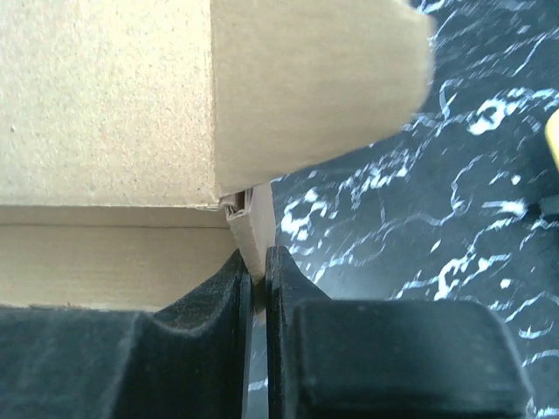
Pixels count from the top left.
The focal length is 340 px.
The spot at pixel x=534, y=31 appears at a camera distance of 33.3 cm.
From where the picture was taken, the spot at pixel x=48, y=18 is about 7.8 cm away.
The camera sees the spot at pixel x=517, y=147 at a depth of 29.9 cm.
Measured point to point, the spot at pixel x=403, y=249 and the spot at pixel x=534, y=31 are 26.1 cm apart.
Of the spot at pixel x=376, y=120 and the spot at pixel x=403, y=249, the shallower in depth is the spot at pixel x=376, y=120.
